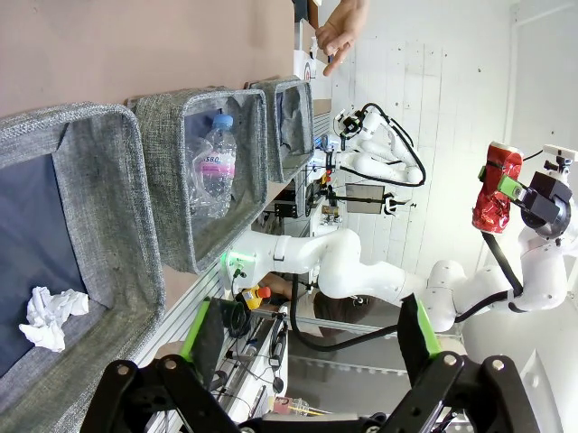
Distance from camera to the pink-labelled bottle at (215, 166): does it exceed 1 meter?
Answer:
Nope.
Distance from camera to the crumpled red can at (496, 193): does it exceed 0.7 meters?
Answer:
Nope.
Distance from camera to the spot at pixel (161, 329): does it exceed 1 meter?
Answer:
Nope.
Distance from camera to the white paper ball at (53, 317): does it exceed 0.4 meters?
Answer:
Nope.
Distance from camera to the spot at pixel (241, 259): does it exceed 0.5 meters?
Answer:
Yep.
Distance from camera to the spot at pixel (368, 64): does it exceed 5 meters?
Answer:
Nope.
